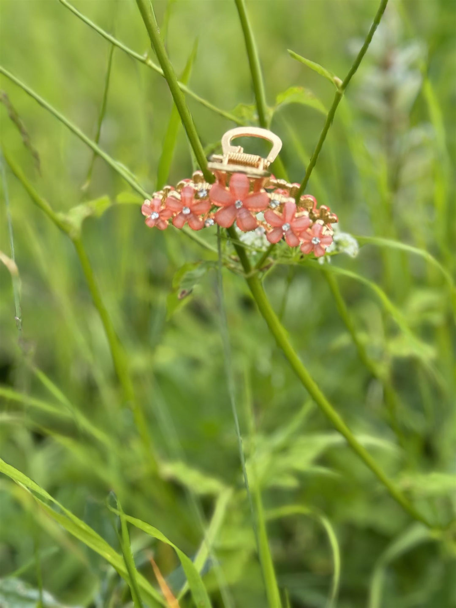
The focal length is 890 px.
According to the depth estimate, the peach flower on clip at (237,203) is 36.1 centimetres from the camera.
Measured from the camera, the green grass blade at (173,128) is 45.7 centimetres away.
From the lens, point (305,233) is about 37.1 centimetres away.
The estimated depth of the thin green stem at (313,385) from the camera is 43.8 centimetres.
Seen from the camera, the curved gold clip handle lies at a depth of 37.6 centimetres.
